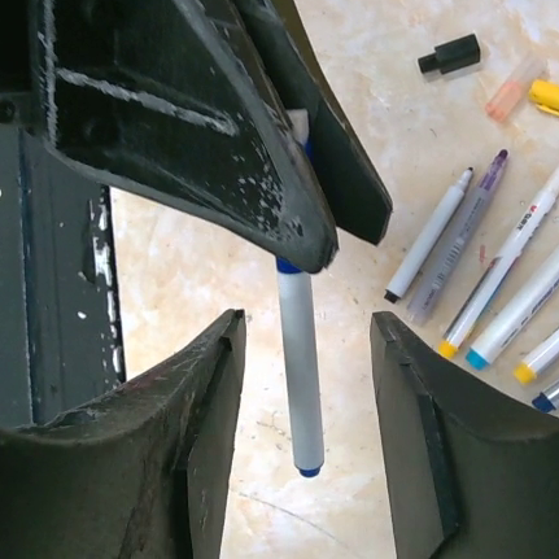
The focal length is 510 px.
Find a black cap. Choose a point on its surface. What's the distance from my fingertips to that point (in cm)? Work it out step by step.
Where the fingertips would meet: pixel (311, 321), depth ≈ 14.9 cm
Black cap: pixel (458, 53), depth ≈ 28.1 cm
Ahead = object depth − fingertip depth = 28.1 − 14.9 = 13.2 cm
Right of the fingertips ≈ 7.8 cm
Down from the fingertips ≈ -13.0 cm
Total distance = √(ahead² + right² + down²) = √(13.2² + 7.8² + (-13.0)²) = 20.1 cm
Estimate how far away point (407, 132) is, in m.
0.293
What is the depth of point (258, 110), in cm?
10.9
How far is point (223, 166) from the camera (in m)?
0.120
